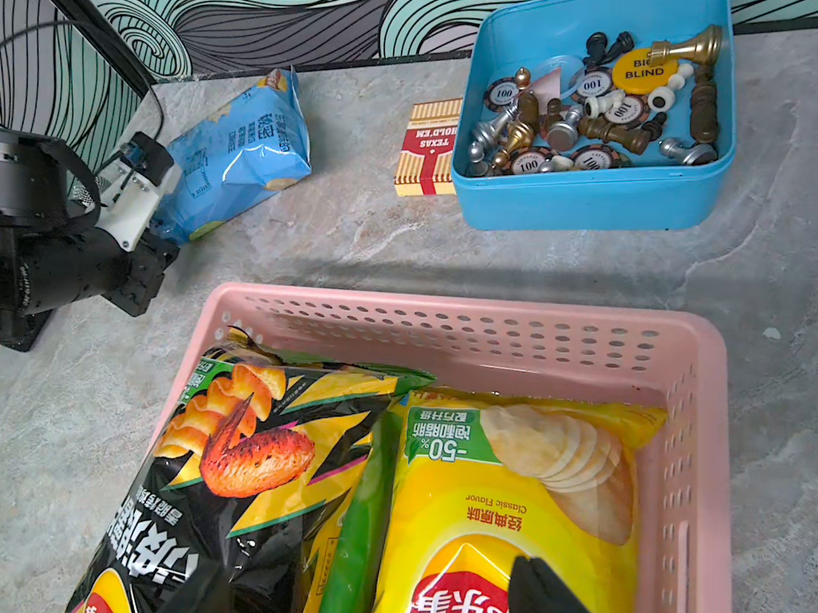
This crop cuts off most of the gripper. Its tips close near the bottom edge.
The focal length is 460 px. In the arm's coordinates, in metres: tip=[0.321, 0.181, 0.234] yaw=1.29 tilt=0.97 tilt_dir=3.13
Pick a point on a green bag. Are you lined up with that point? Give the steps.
Green bag: pixel (354, 543)
Going straight down, the gripper lands at: (476, 574)
Offset right in the picture ~ -0.071 m
Offset up in the picture ~ 0.015 m
Picture right, in the arm's axes = (cos(yaw), sin(yaw)) = (cos(1.29), sin(1.29)) = (0.277, 0.961)
Picture up, in the arm's axes = (-sin(yaw), cos(yaw)) = (-0.961, 0.277)
Move = offset right * picture right + offset up * picture up = -0.071 * (0.277, 0.961) + 0.015 * (-0.961, 0.277) = (-0.034, -0.064) m
Target = tip + move = (0.321, 0.181) + (-0.034, -0.064) = (0.287, 0.117) m
Distance to move = sqrt((-0.034)**2 + (-0.064)**2) = 0.072 m
Lined up (within 0.02 m)? 0.072 >= 0.02, so no
